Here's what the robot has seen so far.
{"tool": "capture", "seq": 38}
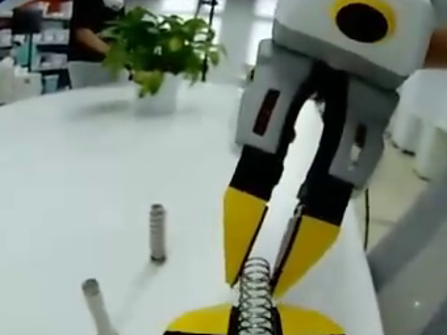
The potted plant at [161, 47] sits 73.8 cm from the camera.
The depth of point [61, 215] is 28.8 cm.
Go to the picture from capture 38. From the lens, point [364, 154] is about 13.1 cm away.
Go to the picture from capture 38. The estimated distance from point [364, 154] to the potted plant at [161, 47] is 74.1 cm.
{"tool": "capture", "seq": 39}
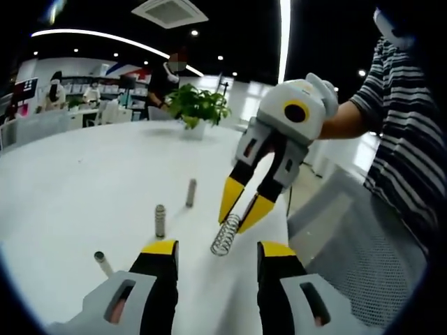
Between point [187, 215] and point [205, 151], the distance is 44.2 cm.
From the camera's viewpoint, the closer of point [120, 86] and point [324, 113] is point [324, 113].
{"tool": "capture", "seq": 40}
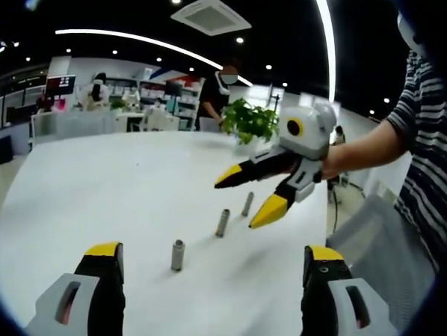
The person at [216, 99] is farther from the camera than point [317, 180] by 123.2 cm.
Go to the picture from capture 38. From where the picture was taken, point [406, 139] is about 379.6 cm away.
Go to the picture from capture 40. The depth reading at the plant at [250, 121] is 88.5 cm.
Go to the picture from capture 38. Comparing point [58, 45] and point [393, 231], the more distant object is point [58, 45].
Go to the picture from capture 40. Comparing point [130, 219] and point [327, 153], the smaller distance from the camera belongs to point [327, 153].
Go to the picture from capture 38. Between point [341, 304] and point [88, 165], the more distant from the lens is point [88, 165].
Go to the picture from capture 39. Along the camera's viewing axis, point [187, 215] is 25.9 cm out.
